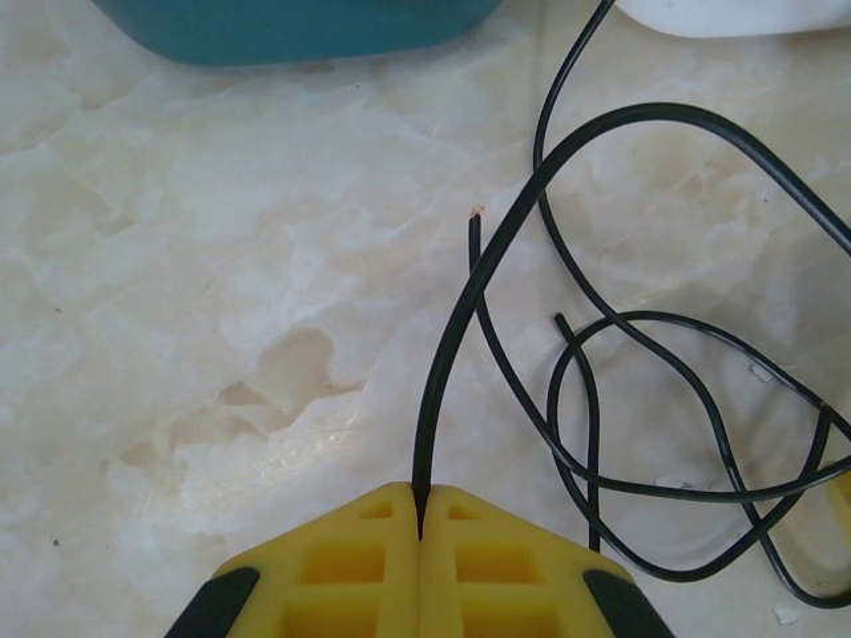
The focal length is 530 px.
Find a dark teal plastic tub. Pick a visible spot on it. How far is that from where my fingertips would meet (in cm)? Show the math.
Where the fingertips would meet: pixel (421, 514), depth ~ 9.4 cm
Dark teal plastic tub: pixel (193, 32), depth ~ 14.9 cm
Forward = object depth - fingertip depth = 14.9 - 9.4 = 5.5 cm
Right of the fingertips ~ -6.5 cm
Down from the fingertips ~ -11.8 cm
Total distance = sqrt(forward**2 + right**2 + down**2) = sqrt(5.5**2 + (-6.5)**2 + (-11.8)**2) = 14.6 cm
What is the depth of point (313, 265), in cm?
17.4
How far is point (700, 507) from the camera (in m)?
0.17
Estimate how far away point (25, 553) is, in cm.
16.2
